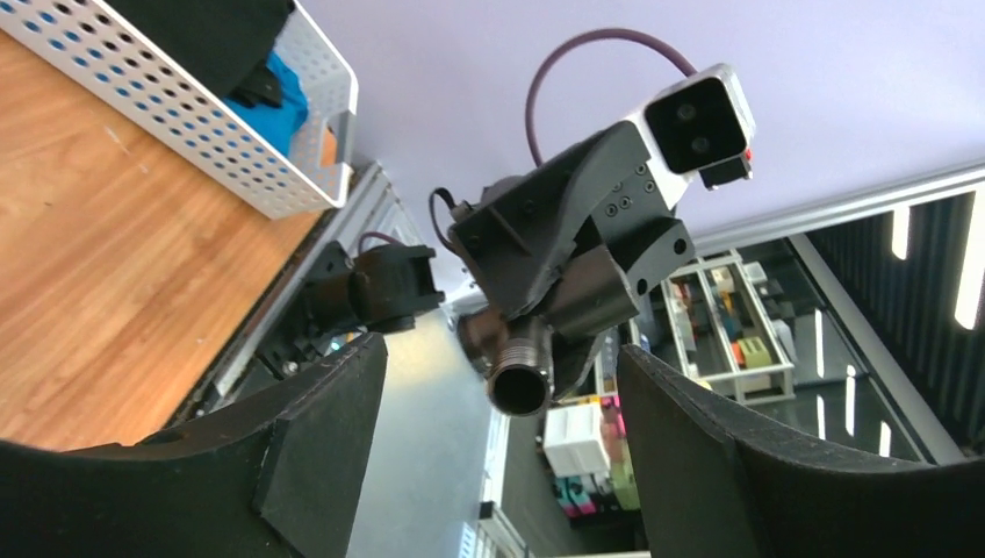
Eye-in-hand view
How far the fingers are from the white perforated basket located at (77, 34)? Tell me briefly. Approximately 38.9 cm.
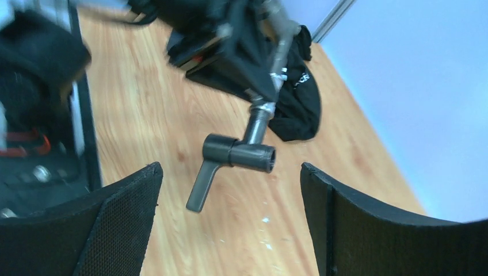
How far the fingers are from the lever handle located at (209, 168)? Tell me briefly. Approximately 9.1 cm.
